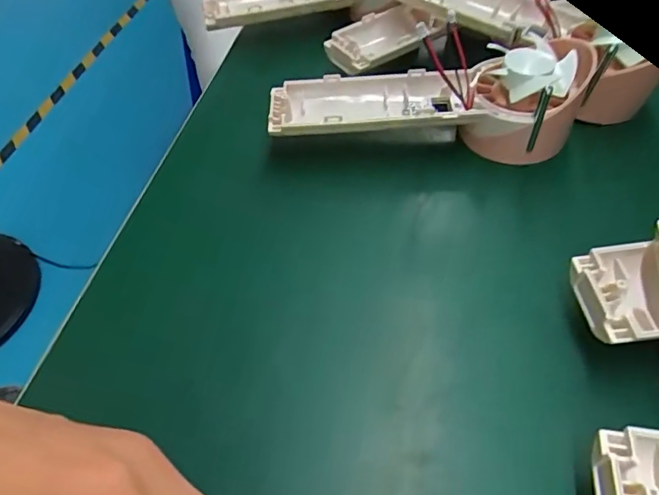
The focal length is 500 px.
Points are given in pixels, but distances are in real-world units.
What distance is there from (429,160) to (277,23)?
0.537 feet

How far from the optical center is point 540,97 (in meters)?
0.261

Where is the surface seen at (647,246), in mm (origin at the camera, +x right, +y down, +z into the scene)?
(135, 0, 214)

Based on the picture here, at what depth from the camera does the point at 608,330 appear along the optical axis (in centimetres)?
19.7

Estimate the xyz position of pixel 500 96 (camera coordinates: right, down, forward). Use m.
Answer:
(0.099, -0.087, 0.291)

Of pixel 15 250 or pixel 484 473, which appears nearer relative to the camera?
pixel 484 473

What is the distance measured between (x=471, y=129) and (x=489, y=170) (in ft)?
0.089

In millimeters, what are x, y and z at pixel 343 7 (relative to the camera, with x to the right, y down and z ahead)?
(11, -186, 390)

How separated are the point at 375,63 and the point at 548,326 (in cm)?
19.4

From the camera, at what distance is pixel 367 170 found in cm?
32.0

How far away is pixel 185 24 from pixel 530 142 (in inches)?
34.84

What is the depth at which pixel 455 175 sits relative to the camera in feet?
0.996

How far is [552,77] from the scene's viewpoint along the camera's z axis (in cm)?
26.9

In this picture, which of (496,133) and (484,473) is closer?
(484,473)

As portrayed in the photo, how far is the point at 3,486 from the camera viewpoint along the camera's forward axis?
0.375 feet

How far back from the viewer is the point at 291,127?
28.0cm

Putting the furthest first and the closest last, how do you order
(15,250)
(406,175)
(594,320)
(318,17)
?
(15,250) > (318,17) > (406,175) > (594,320)

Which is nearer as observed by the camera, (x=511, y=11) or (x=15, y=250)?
(x=511, y=11)

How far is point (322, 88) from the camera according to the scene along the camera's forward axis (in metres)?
0.301

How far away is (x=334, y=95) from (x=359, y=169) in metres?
0.048

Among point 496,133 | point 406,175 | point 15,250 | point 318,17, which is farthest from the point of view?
point 15,250

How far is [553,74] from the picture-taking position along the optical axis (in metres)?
0.269

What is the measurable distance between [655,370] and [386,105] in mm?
191
